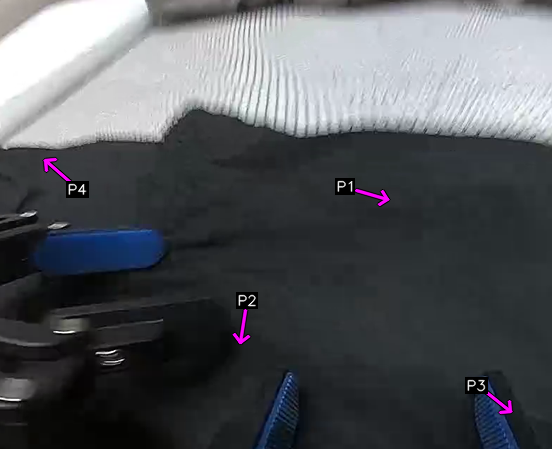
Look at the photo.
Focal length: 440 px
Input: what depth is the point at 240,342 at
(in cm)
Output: 14.9 centimetres
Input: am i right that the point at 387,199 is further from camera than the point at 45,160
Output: nope
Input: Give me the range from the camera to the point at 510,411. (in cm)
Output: 8.2 centimetres
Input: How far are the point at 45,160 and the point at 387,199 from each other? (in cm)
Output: 30.2 centimetres
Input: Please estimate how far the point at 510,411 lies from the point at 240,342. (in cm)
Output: 9.4 centimetres
